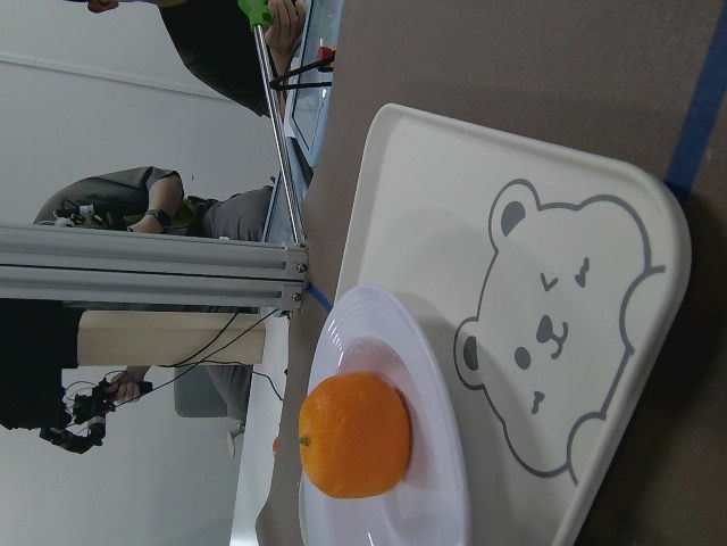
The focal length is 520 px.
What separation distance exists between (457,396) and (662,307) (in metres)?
0.131

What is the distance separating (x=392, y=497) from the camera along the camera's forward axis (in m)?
0.297

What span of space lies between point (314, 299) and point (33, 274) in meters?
0.239

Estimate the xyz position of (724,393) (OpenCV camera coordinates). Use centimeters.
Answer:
(10.2, 3.4, 14.7)

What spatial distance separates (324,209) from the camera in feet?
1.658

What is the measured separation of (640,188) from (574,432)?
0.298ft

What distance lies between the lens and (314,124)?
0.815m

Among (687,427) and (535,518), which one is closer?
(687,427)

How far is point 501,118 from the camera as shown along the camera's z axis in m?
0.254

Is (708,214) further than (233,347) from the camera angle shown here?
No

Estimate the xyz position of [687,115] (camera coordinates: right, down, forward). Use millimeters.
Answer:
(101, -49, 163)

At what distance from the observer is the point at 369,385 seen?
28.7 centimetres

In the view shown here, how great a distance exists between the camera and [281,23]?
984mm

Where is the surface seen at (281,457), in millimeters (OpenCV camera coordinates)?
(-94, 213, 598)

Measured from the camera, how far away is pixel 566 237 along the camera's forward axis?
0.205m

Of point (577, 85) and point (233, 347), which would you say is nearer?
point (577, 85)

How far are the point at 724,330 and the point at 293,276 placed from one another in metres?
0.415

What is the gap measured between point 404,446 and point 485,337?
0.077m

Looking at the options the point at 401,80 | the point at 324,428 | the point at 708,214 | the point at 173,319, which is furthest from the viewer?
the point at 173,319

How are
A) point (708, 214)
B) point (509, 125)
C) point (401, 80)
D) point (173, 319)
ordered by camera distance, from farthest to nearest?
1. point (173, 319)
2. point (401, 80)
3. point (509, 125)
4. point (708, 214)

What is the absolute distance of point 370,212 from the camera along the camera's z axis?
39.2cm

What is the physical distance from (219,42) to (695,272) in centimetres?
126.9

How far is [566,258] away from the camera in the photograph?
204 mm
